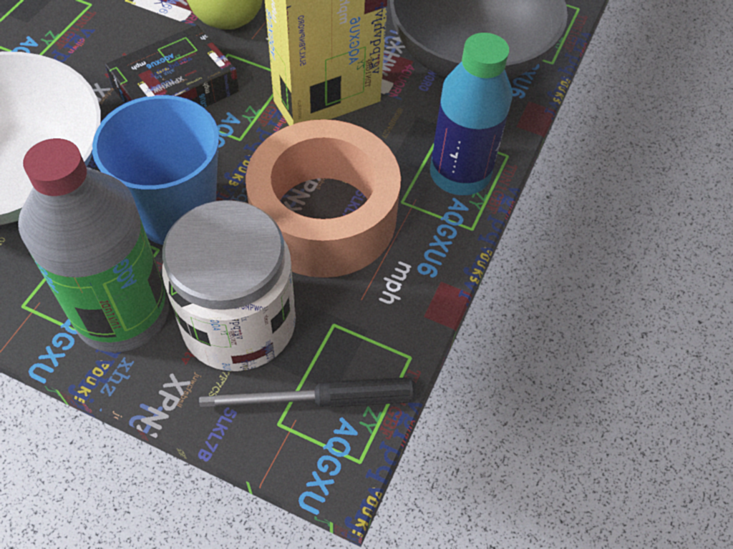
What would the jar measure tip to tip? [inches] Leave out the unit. 4.5
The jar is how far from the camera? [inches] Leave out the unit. 18.2
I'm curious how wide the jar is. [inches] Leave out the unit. 3.0
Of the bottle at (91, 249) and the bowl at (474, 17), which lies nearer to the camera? bottle
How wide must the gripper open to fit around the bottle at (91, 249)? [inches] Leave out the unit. 2.6
